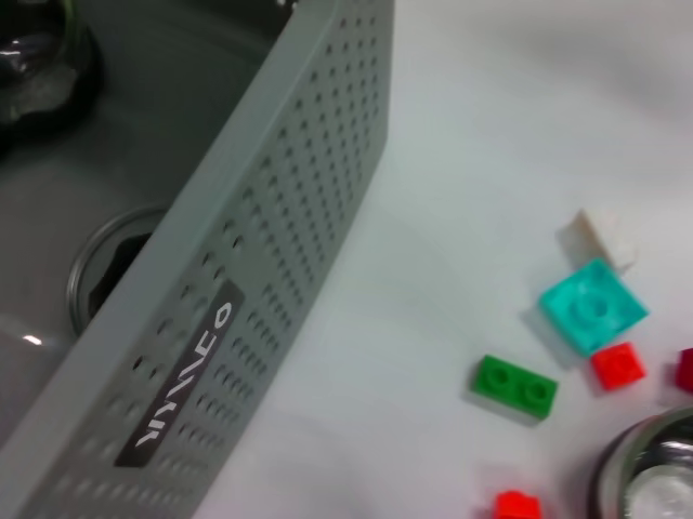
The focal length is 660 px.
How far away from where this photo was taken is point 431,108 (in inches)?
13.54

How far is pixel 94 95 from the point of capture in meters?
0.35

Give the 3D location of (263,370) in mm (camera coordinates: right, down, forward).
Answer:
(-30, 42, 259)

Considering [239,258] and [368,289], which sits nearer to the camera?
[239,258]

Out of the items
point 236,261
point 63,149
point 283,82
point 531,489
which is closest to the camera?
point 283,82

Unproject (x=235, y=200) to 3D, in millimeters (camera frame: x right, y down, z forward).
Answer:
(-27, -17, 173)

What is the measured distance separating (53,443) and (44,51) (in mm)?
260

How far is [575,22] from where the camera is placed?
0.36 metres

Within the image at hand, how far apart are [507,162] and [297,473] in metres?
0.18

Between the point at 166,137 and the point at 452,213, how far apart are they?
152 millimetres

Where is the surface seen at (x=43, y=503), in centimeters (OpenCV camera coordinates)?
(-6.7, 5.4, 15.0)

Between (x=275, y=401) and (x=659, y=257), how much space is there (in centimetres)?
18.5

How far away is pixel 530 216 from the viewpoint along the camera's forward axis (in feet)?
1.03

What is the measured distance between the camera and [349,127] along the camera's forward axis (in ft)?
0.79

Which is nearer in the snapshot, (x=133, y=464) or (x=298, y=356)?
(x=133, y=464)

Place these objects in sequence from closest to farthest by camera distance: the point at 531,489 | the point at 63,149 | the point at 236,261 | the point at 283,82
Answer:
the point at 283,82
the point at 236,261
the point at 531,489
the point at 63,149

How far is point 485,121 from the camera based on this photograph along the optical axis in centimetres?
33.8

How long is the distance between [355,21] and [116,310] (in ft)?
0.40

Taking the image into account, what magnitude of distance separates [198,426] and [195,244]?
0.10 metres

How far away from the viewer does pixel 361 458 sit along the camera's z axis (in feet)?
0.92

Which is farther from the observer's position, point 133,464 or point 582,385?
point 582,385

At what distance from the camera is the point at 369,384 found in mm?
291

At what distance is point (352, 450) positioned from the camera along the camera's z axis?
281mm
